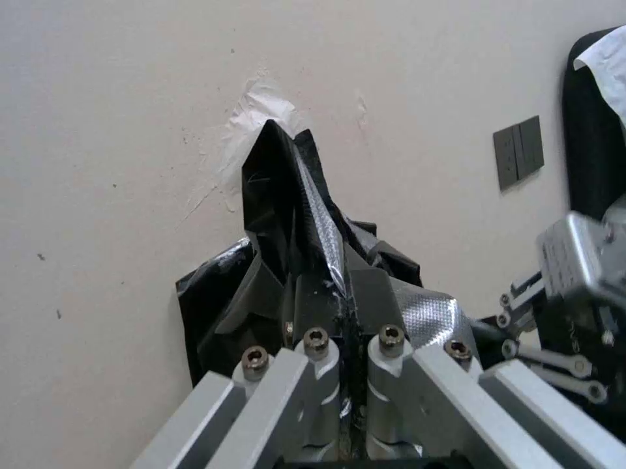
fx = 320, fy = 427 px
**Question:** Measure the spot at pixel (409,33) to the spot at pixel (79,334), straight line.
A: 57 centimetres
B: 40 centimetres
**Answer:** A: 57 centimetres

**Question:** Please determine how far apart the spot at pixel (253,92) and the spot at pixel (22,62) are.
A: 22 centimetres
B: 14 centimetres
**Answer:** A: 22 centimetres

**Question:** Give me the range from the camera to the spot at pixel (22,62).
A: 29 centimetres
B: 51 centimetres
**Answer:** A: 29 centimetres

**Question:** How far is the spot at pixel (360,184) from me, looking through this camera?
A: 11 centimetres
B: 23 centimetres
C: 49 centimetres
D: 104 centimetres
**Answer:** C: 49 centimetres

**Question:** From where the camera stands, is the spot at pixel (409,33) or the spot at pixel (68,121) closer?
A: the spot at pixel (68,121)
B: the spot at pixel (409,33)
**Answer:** A: the spot at pixel (68,121)

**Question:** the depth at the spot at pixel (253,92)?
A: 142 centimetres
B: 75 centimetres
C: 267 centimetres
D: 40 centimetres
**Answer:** D: 40 centimetres

